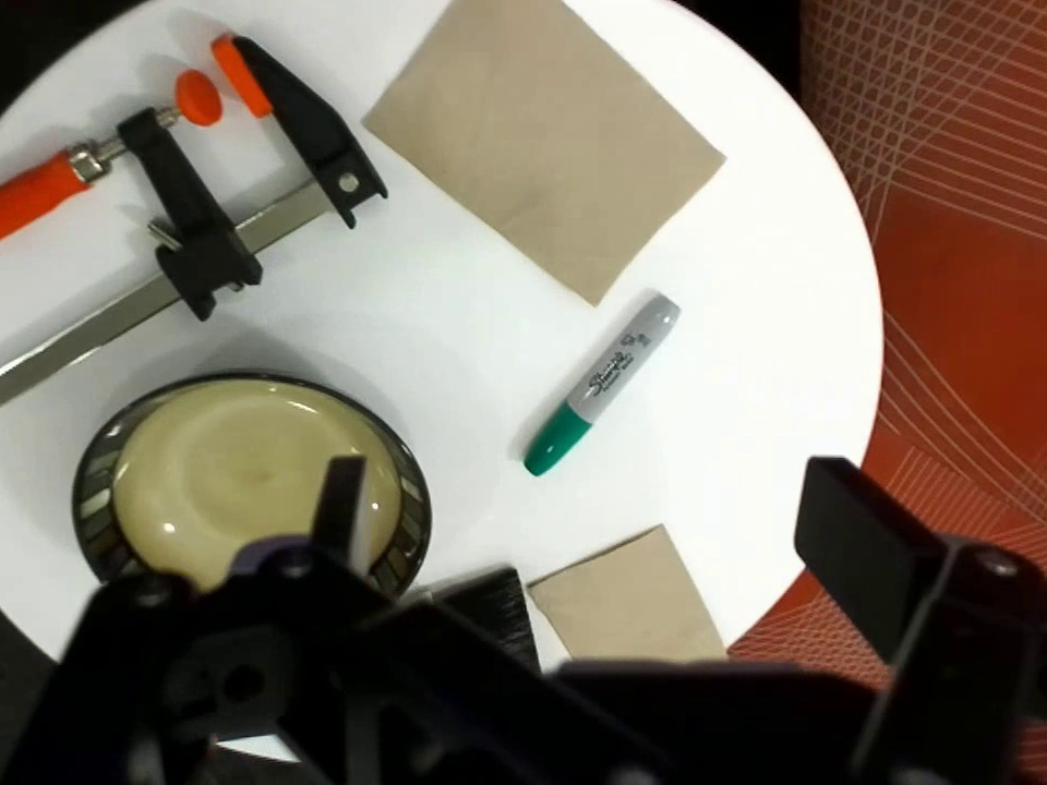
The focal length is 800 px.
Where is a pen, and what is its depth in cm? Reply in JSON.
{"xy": [602, 382], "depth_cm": 47.8}
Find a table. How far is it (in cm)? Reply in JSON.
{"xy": [404, 315], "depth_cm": 46.2}
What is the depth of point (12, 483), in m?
0.50
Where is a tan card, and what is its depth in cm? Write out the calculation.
Position in the image: (543, 143)
Edges: (479, 217), (613, 50)
Span in the image = √((613 − 479)² + (217 − 50)²) = 214 px
True span ≈ 10.6 cm
Depth = focal length × true span ÷ span in the image = 800 × 10.6 ÷ 214 = 39.6 cm
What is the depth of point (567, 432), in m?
0.49
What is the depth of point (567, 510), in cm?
54.4
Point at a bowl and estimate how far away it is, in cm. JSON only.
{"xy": [238, 457], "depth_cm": 48.8}
